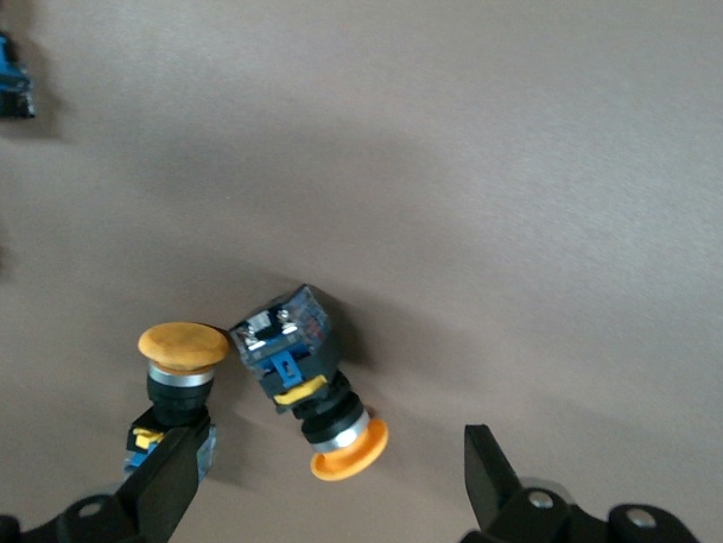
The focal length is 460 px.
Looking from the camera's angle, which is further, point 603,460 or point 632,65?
point 603,460

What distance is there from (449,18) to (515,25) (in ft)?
0.09

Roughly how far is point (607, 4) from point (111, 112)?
21.6cm

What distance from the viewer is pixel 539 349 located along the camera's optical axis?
0.21m

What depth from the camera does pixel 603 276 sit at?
0.652ft

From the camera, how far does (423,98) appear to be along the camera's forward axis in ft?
0.63

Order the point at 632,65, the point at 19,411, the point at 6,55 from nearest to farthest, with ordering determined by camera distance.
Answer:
the point at 632,65, the point at 6,55, the point at 19,411

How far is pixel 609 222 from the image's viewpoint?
194 mm

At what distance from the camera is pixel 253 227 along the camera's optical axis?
212 mm

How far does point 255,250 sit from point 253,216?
16 millimetres

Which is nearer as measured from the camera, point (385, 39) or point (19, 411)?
point (385, 39)

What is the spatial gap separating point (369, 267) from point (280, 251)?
42 millimetres

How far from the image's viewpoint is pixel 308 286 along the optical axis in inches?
8.45

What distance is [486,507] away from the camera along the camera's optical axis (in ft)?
0.40

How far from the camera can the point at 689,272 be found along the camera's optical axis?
194 millimetres

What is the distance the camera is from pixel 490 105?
7.48 inches

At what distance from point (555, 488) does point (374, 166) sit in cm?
17.6

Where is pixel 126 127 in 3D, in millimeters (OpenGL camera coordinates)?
(-109, 66, -210)

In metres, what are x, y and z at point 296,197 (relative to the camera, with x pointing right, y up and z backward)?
(-0.030, 0.033, -0.207)

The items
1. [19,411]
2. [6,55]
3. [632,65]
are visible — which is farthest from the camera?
[19,411]

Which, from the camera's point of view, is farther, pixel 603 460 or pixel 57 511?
pixel 57 511

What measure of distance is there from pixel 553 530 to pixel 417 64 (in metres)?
0.17

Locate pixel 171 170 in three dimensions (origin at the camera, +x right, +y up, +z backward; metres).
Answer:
(-0.088, 0.047, -0.212)
